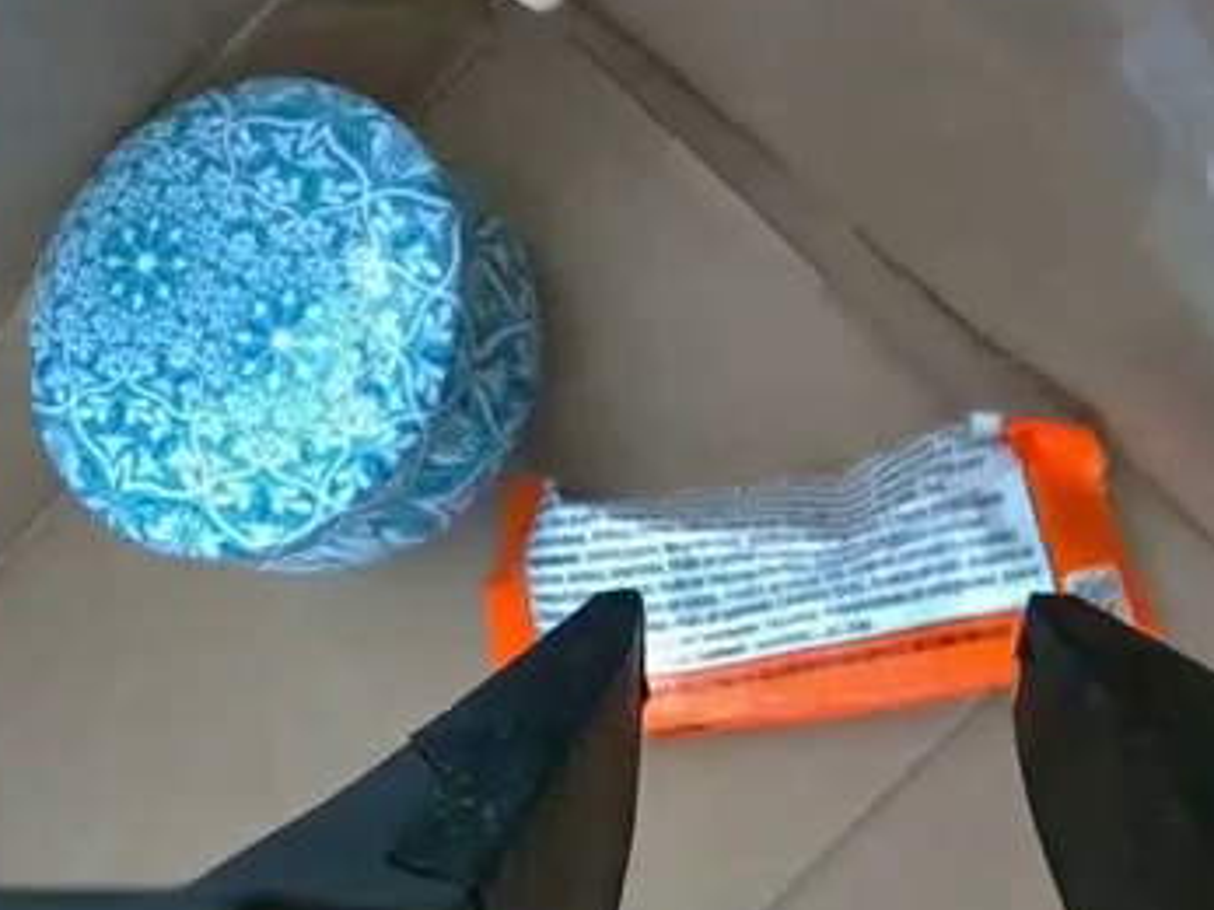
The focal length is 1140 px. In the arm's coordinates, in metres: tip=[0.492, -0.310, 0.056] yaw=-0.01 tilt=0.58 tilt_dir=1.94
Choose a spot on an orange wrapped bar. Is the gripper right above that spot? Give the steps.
Orange wrapped bar: at (816, 572)
Where the gripper would land: (869, 642)
Error right in the picture ≈ -0.007 m
Error up in the picture ≈ 0.008 m
Picture right, in the arm's axes = (cos(yaw), sin(yaw)) = (cos(-0.01), sin(-0.01)) = (1.000, -0.010)
Picture up, in the arm's axes = (-sin(yaw), cos(yaw)) = (0.010, 1.000)
Move = error right × picture right + error up × picture up = -0.007 × (1.000, -0.010) + 0.008 × (0.010, 1.000) = (-0.007, 0.008) m
New position = tip + move = (0.492, -0.310) + (-0.007, 0.008) = (0.485, -0.302) m
Length of the move = √((-0.007)² + 0.008²) = 0.011 m
Lined up (within 0.02 m)? 0.011 < 0.02, so yes
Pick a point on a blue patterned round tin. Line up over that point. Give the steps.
Blue patterned round tin: at (278, 323)
Where the gripper would land: (869, 642)
Error right in the picture ≈ -0.065 m
Error up in the picture ≈ 0.036 m
Picture right, in the arm's axes = (cos(yaw), sin(yaw)) = (cos(-0.01), sin(-0.01)) = (1.000, -0.010)
Picture up, in the arm's axes = (-sin(yaw), cos(yaw)) = (0.010, 1.000)
Move = error right × picture right + error up × picture up = -0.065 × (1.000, -0.010) + 0.036 × (0.010, 1.000) = (-0.065, 0.037) m
New position = tip + move = (0.492, -0.310) + (-0.065, 0.037) = (0.427, -0.273) m
Length of the move = √((-0.065)² + 0.037²) = 0.075 m
Lined up already (within 0.02 m)? 0.075 ≥ 0.02, so no
